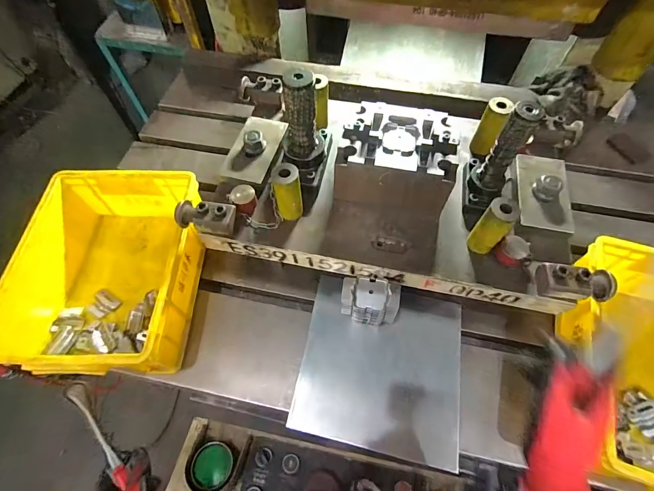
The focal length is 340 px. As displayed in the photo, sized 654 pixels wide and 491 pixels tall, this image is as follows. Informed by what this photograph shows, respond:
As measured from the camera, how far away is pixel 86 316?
0.62m

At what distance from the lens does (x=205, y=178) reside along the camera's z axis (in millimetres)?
858

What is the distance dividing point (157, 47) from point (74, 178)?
2.983 feet

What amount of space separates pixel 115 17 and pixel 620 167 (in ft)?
5.58

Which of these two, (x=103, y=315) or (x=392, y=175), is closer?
(x=392, y=175)

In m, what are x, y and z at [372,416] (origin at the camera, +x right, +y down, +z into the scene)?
(0.072, 0.273, 0.549)

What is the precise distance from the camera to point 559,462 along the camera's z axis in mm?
310

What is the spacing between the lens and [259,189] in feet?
1.95

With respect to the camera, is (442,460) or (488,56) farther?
(488,56)

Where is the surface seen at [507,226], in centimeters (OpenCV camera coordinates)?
(25.0, -2.6, 47.8)

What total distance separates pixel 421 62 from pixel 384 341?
948 millimetres

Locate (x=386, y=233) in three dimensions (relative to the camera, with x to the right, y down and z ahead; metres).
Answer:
(0.098, -0.019, 0.564)

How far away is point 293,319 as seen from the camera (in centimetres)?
61.9

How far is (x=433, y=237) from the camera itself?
55.4cm

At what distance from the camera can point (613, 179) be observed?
76.5 cm

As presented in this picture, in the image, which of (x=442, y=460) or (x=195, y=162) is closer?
(x=442, y=460)

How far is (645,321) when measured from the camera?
2.019 ft

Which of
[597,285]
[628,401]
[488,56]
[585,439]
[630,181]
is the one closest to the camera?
[585,439]

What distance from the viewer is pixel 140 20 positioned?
122.1 centimetres

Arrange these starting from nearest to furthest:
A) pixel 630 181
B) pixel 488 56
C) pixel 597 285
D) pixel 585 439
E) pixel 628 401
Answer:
pixel 585 439, pixel 597 285, pixel 628 401, pixel 630 181, pixel 488 56

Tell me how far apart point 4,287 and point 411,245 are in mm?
640

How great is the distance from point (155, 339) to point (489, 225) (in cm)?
49.9

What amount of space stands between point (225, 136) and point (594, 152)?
909 mm
